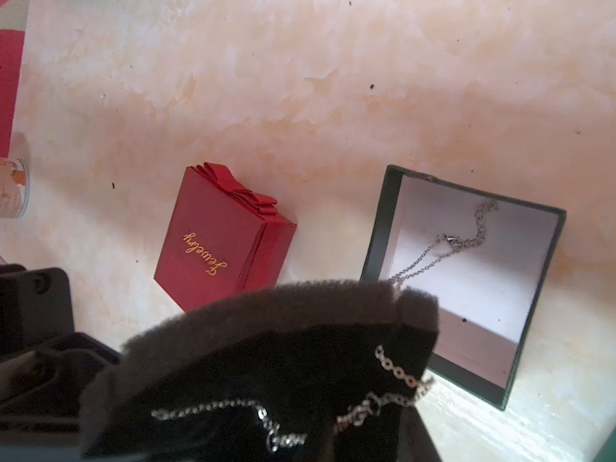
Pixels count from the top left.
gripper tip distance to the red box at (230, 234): 16 cm
